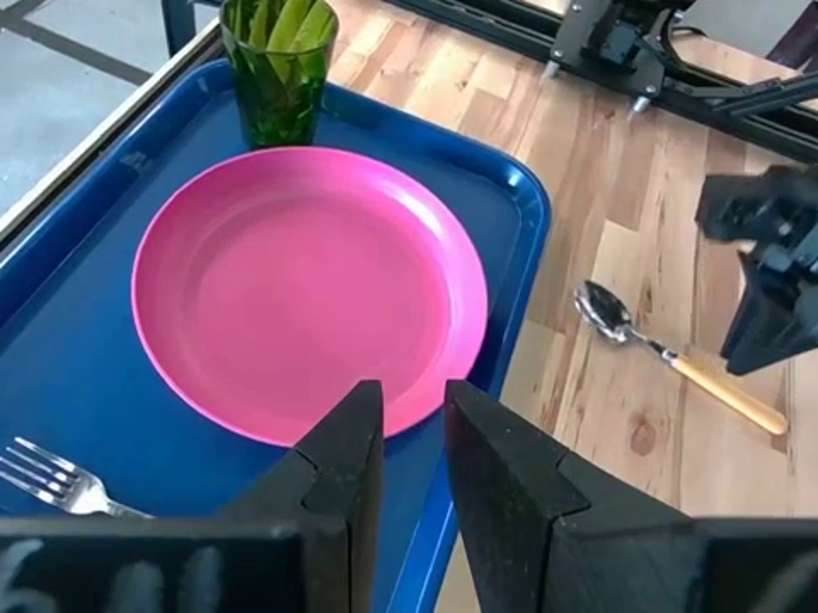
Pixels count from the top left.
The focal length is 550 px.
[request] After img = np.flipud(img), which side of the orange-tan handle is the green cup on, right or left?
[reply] left
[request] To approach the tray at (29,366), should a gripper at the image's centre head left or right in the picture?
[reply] left
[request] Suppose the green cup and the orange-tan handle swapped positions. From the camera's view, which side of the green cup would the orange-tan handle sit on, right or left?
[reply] left
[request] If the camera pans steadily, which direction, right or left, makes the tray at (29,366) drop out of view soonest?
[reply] right
